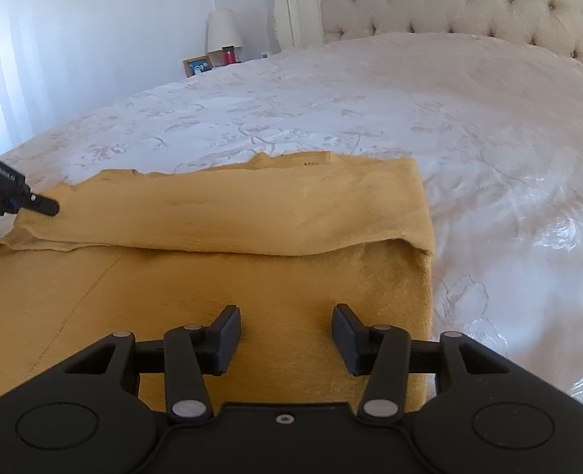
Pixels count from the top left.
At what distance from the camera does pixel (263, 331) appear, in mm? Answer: It's 146 mm away.
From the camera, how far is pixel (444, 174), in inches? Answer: It's roughly 10.5 in from the lens.
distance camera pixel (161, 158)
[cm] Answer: Maybe 38.3 cm.
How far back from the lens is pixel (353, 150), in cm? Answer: It's about 32.6 cm away.
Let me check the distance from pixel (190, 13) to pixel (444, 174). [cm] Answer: My estimate is 188.4 cm.
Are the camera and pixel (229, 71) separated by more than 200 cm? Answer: no
